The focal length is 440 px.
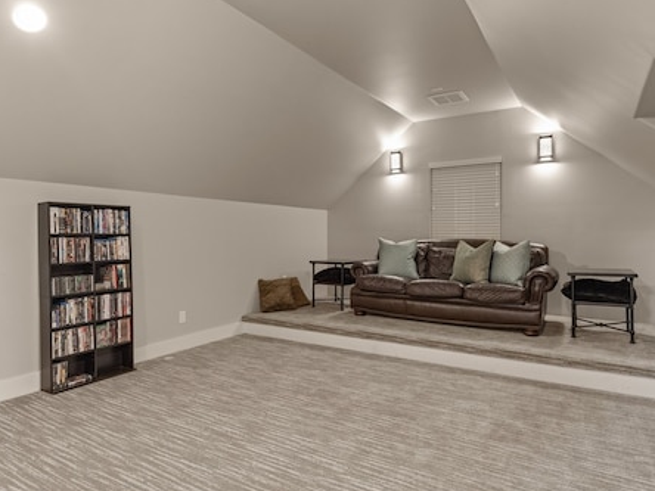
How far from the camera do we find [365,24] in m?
3.24

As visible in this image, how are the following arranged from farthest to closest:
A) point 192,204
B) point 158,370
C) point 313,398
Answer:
1. point 192,204
2. point 158,370
3. point 313,398

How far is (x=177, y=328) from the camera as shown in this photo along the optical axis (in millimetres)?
4636

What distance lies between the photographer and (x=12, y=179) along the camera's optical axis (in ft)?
11.0

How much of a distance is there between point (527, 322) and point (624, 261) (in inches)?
64.3

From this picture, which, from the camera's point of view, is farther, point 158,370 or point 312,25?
point 158,370

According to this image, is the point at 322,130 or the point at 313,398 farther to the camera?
the point at 322,130

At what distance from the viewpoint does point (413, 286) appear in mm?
4823

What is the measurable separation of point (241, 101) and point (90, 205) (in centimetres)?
157

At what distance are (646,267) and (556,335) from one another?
1.50 m

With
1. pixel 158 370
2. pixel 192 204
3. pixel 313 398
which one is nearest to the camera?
pixel 313 398

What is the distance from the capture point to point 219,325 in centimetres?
511

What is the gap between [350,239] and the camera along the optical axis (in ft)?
22.0

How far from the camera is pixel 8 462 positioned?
2378 millimetres

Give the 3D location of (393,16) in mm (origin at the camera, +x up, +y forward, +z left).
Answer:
(1667, 3124, -480)

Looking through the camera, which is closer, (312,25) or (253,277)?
(312,25)

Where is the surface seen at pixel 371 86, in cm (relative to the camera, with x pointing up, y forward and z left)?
(172, 464, -47)

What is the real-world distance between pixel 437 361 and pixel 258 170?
285cm

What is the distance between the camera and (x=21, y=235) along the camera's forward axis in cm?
341

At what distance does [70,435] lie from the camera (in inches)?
105

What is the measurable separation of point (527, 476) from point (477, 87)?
12.6 ft

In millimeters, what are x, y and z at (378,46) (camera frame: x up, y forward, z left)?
(1680, 3623, -432)

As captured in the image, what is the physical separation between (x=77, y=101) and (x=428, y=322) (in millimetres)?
3871
